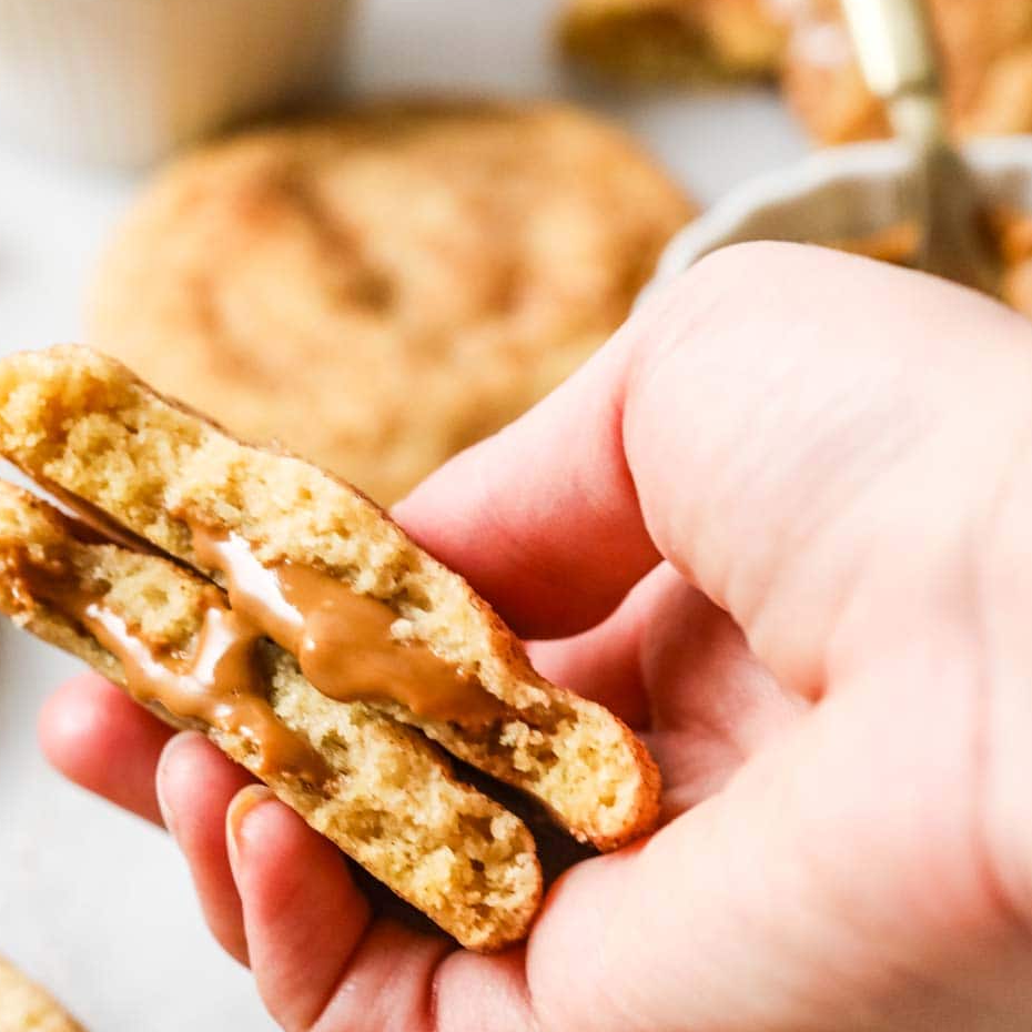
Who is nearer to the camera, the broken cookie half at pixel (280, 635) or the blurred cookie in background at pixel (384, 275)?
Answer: the broken cookie half
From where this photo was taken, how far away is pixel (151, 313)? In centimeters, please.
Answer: approximately 42.1 cm
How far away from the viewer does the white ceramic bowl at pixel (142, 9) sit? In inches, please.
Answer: approximately 16.9 in
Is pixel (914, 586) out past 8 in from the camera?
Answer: yes
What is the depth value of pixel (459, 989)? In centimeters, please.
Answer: approximately 32.5 cm
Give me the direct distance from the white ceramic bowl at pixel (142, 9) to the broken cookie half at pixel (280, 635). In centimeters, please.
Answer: approximately 15.1 cm
